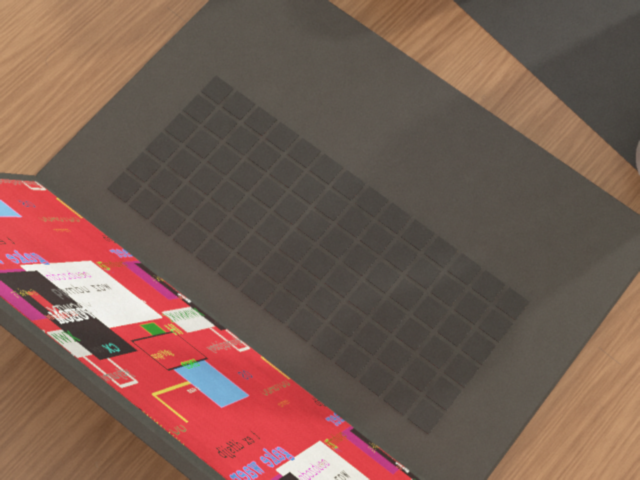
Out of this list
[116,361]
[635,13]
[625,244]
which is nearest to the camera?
[116,361]

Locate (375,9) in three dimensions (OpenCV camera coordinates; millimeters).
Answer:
(40, -167, 876)

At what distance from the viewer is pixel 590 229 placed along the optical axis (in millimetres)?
803

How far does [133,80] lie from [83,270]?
7.58 inches

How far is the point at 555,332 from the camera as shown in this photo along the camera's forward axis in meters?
0.775

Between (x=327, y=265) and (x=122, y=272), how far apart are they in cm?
13.5

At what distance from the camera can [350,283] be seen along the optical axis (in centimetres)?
78.0

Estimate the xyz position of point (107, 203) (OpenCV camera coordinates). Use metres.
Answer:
(-0.139, -0.024, 0.796)

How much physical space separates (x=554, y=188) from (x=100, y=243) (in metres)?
0.302

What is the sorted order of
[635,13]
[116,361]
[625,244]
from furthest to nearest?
[635,13]
[625,244]
[116,361]

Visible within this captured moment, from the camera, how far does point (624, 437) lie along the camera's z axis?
0.762m

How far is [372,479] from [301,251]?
17.5 cm

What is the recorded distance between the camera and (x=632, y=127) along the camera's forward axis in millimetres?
848

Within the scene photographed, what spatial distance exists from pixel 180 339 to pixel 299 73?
0.240 metres

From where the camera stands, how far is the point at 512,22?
87.7 cm

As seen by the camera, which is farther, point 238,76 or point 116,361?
point 238,76

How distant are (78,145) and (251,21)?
0.496 feet

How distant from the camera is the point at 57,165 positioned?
31.68 inches

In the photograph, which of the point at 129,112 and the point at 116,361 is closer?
the point at 116,361

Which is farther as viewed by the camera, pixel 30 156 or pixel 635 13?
pixel 635 13

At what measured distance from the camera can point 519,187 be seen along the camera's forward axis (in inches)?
32.01

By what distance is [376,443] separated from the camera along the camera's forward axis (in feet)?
2.422

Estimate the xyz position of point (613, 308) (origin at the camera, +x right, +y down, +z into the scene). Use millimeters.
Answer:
(192, 45, 795)
